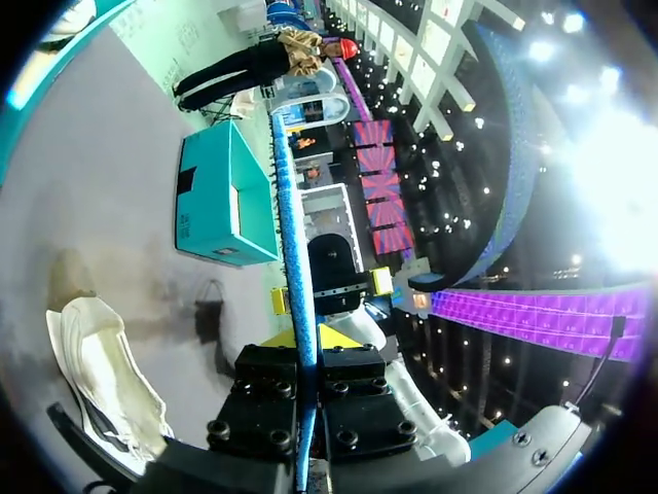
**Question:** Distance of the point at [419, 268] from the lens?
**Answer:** The distance from the camera to the point at [419, 268] is 618.4 centimetres.

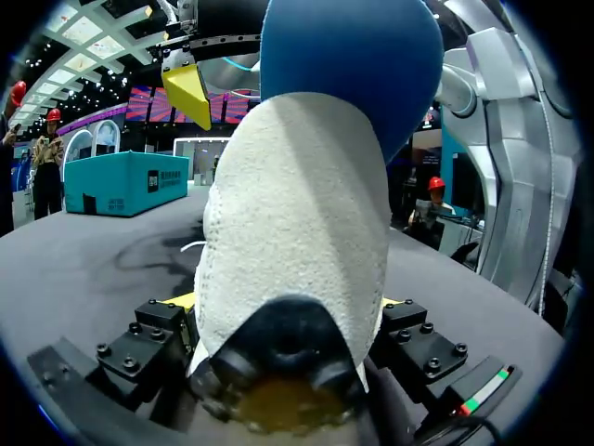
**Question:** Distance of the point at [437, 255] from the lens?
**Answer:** The distance from the camera to the point at [437, 255] is 27.4 centimetres.

